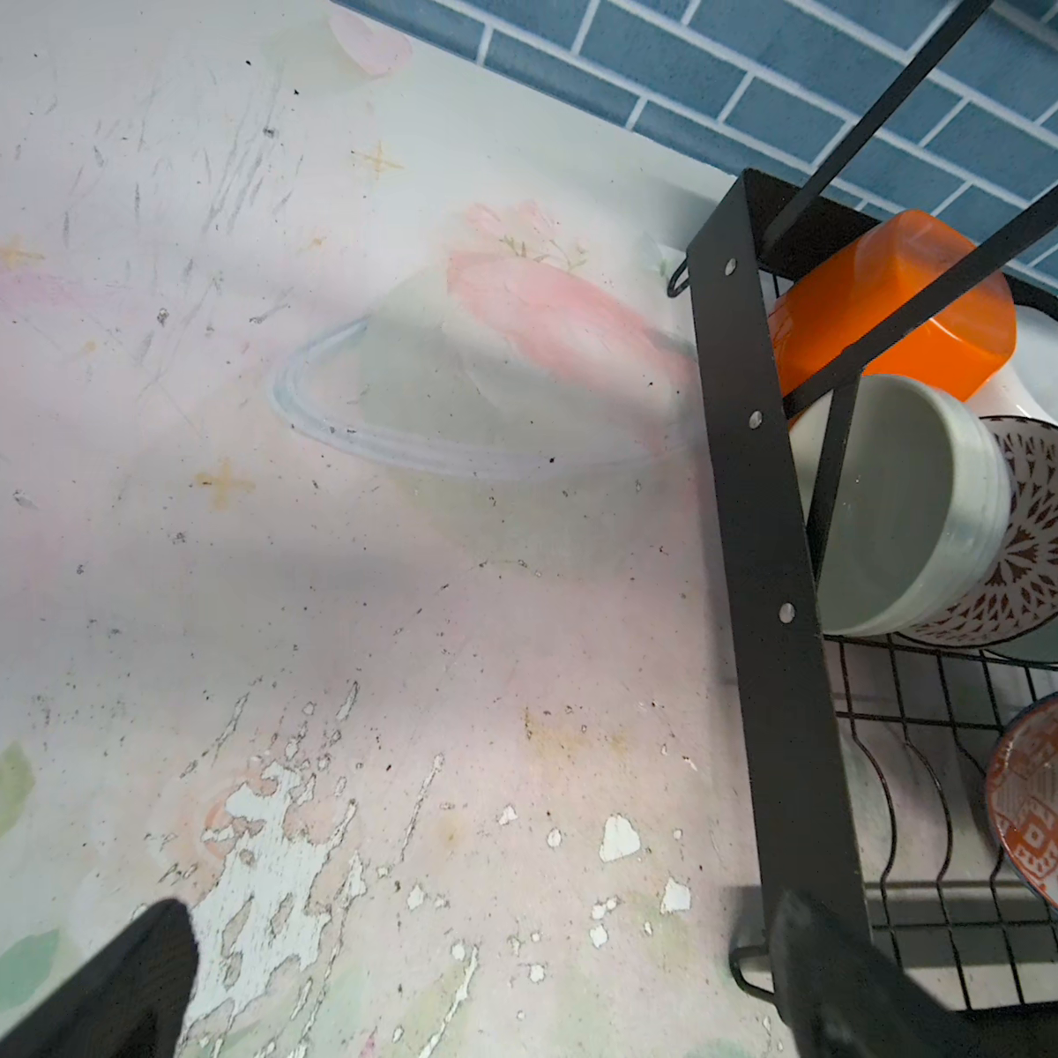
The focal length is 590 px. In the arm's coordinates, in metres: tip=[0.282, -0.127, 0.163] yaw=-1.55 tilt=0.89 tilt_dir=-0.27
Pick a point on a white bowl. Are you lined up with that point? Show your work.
White bowl: pixel (927, 482)
Where the gripper would land if lowered straight down: (347, 850)
Gap right in the image: about 0.205 m
Gap up in the image: about 0.128 m
Image right, in the arm's axes = (cos(yaw), sin(yaw)) = (cos(-1.55), sin(-1.55)) = (0.021, -1.000)
Image up, in the arm's axes = (-sin(yaw), cos(yaw)) = (1.000, 0.021)
Move = gap right * image right + gap up * image up = 0.205 * (0.021, -1.000) + 0.128 * (1.000, 0.021) = (0.132, -0.202) m
New position = tip + move = (0.282, -0.127) + (0.132, -0.202) = (0.414, -0.329) m
Length of the move = sqrt(0.132^2 + (-0.202)^2) = 0.241 m
Lined up (within 0.02 m)? 0.241 >= 0.02, so no
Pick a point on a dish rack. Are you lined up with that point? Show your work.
Dish rack: pixel (874, 721)
Where the gripper would land if lowered straight down: (347, 850)
Gap right in the image: about 0.285 m
Gap up in the image: about 0.056 m
Image right, in the arm's axes = (cos(yaw), sin(yaw)) = (cos(-1.55), sin(-1.55)) = (0.021, -1.000)
Image up, in the arm's axes = (-sin(yaw), cos(yaw)) = (1.000, 0.021)
Move = gap right * image right + gap up * image up = 0.285 * (0.021, -1.000) + 0.056 * (1.000, 0.021) = (0.062, -0.284) m
New position = tip + move = (0.282, -0.127) + (0.062, -0.284) = (0.344, -0.411) m
Length of the move = sqrt(0.062^2 + (-0.284)^2) = 0.291 m
Lined up (within 0.02 m)? 0.291 >= 0.02, so no
